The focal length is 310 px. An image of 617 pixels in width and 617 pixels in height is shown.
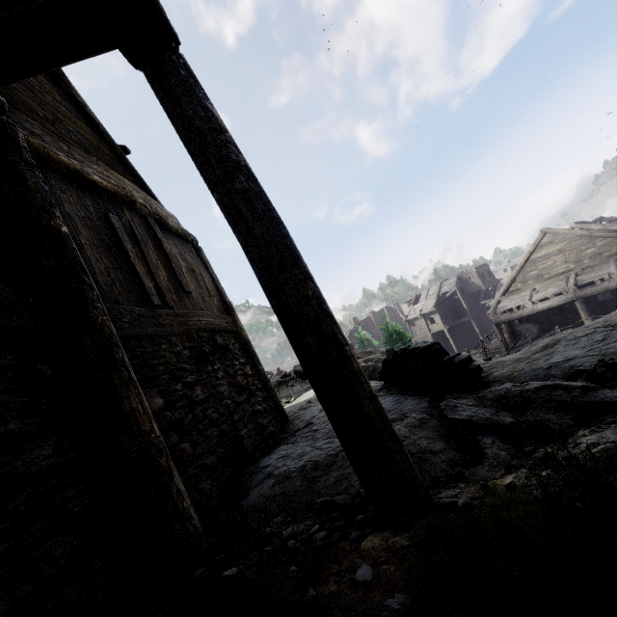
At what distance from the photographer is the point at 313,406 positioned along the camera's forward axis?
8133mm

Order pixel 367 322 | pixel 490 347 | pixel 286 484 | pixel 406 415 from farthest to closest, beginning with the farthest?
pixel 367 322 → pixel 490 347 → pixel 406 415 → pixel 286 484

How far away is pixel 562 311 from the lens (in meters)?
19.6

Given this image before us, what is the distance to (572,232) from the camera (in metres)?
18.4

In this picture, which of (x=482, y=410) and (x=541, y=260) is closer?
(x=482, y=410)

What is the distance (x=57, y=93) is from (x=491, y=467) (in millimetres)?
7699

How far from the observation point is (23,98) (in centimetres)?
421

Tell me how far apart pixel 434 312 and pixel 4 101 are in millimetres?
42732

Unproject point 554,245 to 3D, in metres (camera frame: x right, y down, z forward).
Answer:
(15.33, -3.93, 19.20)

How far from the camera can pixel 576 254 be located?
1858 cm

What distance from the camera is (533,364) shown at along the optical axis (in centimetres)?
443

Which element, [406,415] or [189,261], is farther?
[189,261]

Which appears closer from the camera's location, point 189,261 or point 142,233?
point 142,233

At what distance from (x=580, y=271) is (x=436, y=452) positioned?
845 inches

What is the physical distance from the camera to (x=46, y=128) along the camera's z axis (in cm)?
445

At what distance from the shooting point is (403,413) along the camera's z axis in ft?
15.4

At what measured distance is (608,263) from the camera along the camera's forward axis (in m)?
17.5

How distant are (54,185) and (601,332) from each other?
24.9 ft

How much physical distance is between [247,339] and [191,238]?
2852 mm

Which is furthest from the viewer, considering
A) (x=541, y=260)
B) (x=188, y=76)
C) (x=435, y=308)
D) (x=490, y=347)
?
(x=435, y=308)

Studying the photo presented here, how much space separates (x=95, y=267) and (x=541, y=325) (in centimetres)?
2438

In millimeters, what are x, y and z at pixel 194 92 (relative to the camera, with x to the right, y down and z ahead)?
(-1012, -1917, 2732)

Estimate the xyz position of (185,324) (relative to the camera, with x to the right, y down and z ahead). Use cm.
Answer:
(-208, 27, 521)
